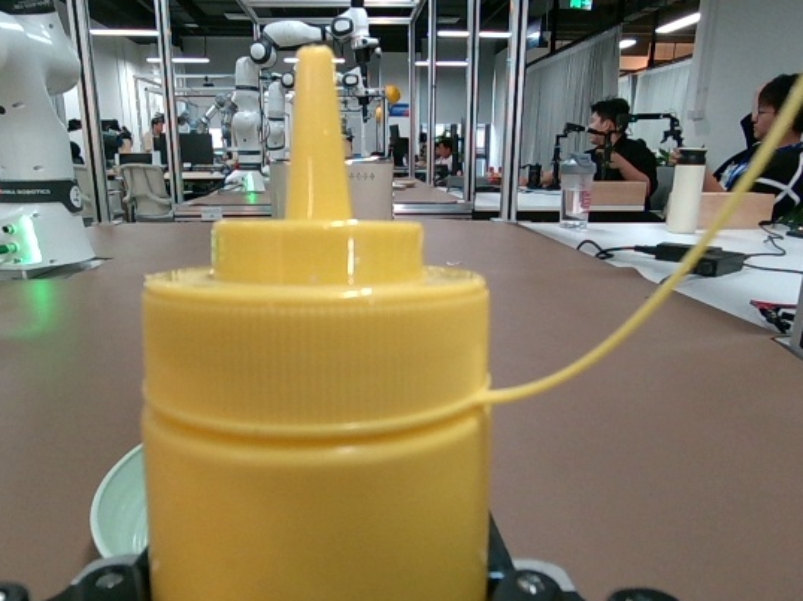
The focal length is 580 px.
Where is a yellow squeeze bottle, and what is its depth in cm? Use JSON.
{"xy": [317, 418], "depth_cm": 8.3}
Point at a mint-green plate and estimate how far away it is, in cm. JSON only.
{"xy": [117, 512], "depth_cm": 28.3}
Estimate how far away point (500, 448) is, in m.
0.384
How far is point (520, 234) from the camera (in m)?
1.430
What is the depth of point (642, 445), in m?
0.388
